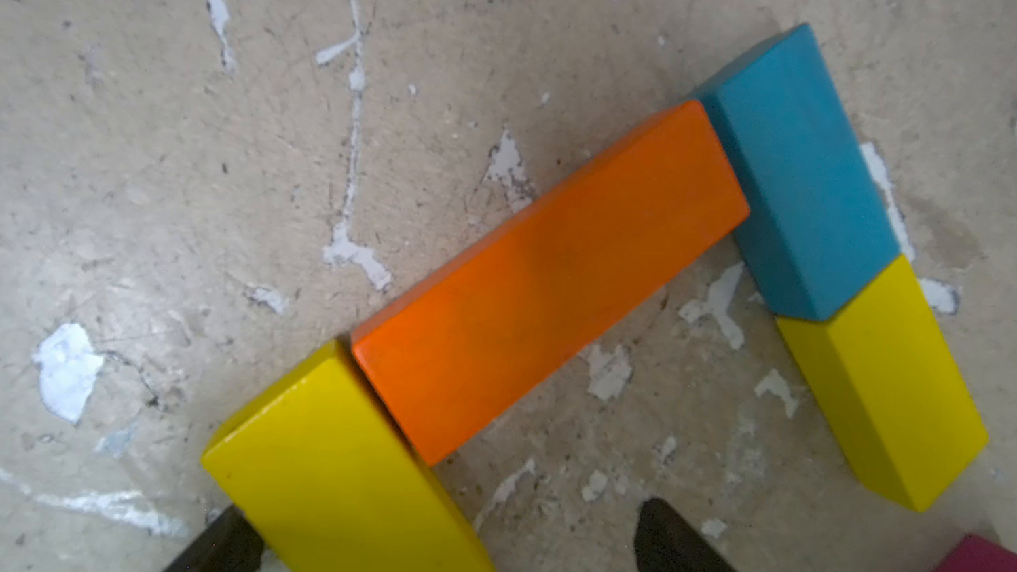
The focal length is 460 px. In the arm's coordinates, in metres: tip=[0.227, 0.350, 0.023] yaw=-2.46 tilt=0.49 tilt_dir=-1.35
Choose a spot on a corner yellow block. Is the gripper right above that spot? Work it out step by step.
Corner yellow block: pixel (352, 497)
Going straight down, the gripper lands at: (446, 527)
Gap right in the picture ≈ -0.019 m
Gap up in the picture ≈ 0.009 m
Picture right, in the arm's axes = (cos(yaw), sin(yaw)) = (cos(-2.46), sin(-2.46)) = (-0.777, -0.630)
Picture up, in the arm's axes = (-sin(yaw), cos(yaw)) = (0.630, -0.777)
Move = gap right · picture right + gap up · picture up = -0.019 · (-0.777, -0.630) + 0.009 · (0.630, -0.777) = (0.020, 0.005) m
Target = tip + move = (0.227, 0.350) + (0.020, 0.005) = (0.247, 0.355) m
Distance to move = √(0.020² + 0.005²) = 0.021 m
Lined up (within 0.02 m)? 0.021 ≥ 0.02, so no
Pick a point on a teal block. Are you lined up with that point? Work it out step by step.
Teal block: pixel (799, 178)
Going straight down, the gripper lands at: (446, 527)
Gap right in the picture ≈ 0.082 m
Gap up in the picture ≈ 0.070 m
Picture right, in the arm's axes = (cos(yaw), sin(yaw)) = (cos(-2.46), sin(-2.46)) = (-0.777, -0.630)
Picture up, in the arm's axes = (-sin(yaw), cos(yaw)) = (0.630, -0.777)
Move = gap right · picture right + gap up · picture up = 0.082 · (-0.777, -0.630) + 0.070 · (0.630, -0.777) = (-0.020, -0.106) m
Target = tip + move = (0.227, 0.350) + (-0.020, -0.106) = (0.207, 0.244) m
Distance to move = √((-0.020)² + (-0.106)²) = 0.108 m
Lined up (within 0.02 m)? 0.108 ≥ 0.02, so no
